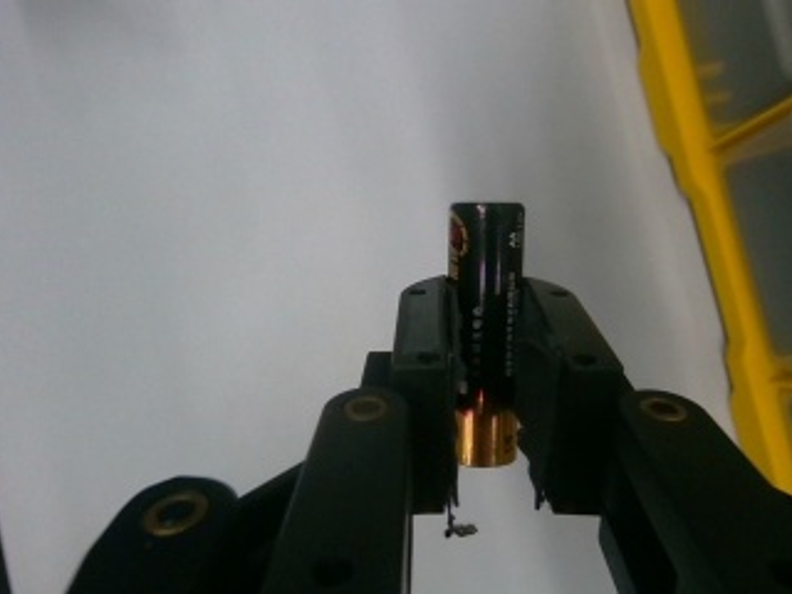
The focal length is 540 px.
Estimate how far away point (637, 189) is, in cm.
29.3
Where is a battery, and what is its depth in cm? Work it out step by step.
Position in the image: (486, 223)
Edge pixels: (478, 466), (488, 204)
Apparent size = sqrt((488 - 478)^2 + (466 - 204)^2) = 262 px
Actual size: about 4.8 cm
Depth = focal length * actual size / apparent size = 540 * 4.8 / 262 = 9.9 cm
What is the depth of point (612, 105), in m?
0.296
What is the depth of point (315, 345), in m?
0.273
